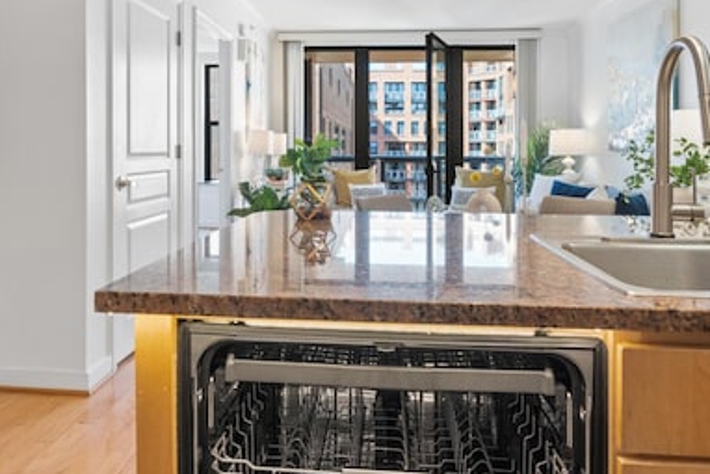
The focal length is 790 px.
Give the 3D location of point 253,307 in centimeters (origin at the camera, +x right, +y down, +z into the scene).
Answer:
(-12, 8, 91)

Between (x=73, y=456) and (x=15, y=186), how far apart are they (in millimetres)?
1343

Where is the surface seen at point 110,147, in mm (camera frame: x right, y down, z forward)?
(-1147, -418, 3676)

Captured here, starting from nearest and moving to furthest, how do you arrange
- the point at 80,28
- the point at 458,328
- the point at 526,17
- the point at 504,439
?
1. the point at 458,328
2. the point at 504,439
3. the point at 80,28
4. the point at 526,17

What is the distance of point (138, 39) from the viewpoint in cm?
402

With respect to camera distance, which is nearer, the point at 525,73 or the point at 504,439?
the point at 504,439

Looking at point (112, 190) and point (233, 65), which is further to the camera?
point (233, 65)

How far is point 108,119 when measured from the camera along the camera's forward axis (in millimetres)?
3654

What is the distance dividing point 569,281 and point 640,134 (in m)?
5.56

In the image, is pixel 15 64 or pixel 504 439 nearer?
pixel 504 439

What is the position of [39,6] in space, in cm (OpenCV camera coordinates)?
(-136, -100, 340)

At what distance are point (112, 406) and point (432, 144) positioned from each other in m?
4.57

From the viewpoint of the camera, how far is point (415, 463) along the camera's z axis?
114cm

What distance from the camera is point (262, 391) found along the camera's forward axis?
1242mm

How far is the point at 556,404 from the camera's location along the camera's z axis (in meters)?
1.01

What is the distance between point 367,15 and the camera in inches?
293

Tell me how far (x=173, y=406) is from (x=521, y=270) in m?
0.52

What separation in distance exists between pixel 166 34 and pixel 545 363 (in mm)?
3984

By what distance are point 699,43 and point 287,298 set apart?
0.89 m

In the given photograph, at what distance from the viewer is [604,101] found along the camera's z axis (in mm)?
7178

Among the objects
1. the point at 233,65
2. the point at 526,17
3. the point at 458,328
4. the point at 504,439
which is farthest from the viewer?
the point at 526,17

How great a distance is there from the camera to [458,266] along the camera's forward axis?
1156 millimetres

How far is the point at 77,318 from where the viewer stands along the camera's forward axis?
343 centimetres
